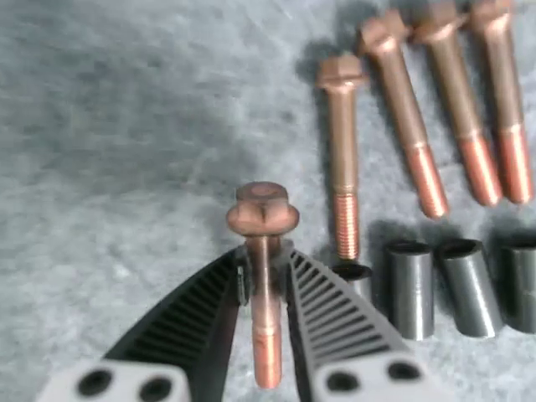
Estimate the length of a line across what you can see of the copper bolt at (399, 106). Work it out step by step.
True size: about 7.2 cm
Endpoints: (379, 16), (421, 206)
Apparent size = sqrt((421 - 379)^2 + (206 - 16)^2) = 195 px
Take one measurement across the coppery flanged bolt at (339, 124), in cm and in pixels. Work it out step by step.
True size: about 6.4 cm
Endpoints: (335, 229), (342, 56)
Apparent size = sqrt((342 - 335)^2 + (229 - 56)^2) = 173 px
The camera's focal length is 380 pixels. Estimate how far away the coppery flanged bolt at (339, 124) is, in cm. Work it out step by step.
Distance = focal length * true size / apparent size = 380 * 6.4 / 173 = 14.1 cm
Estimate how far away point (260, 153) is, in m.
0.149
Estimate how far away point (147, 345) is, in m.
0.085
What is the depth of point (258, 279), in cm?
12.2
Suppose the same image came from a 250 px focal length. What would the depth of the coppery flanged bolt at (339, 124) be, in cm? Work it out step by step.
Distance = focal length * true size / apparent size = 250 * 6.4 / 173 = 9.2 cm
